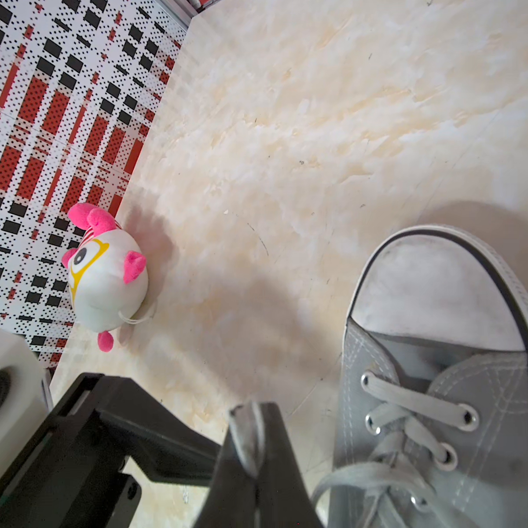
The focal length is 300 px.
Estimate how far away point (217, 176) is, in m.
0.354
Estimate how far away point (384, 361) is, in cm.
13.5
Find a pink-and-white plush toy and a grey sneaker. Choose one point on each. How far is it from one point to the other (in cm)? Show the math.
Pink-and-white plush toy: pixel (107, 262), depth ≈ 34.8 cm
Grey sneaker: pixel (453, 449), depth ≈ 11.5 cm
Offset across the image ≈ 25.7 cm
Depth offset = 34.8 - 11.5 = 23.3 cm
Total distance = √(offset across the image² + depth offset²) = √(25.7² + 23.3²) = 34.7 cm
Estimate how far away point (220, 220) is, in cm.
32.7
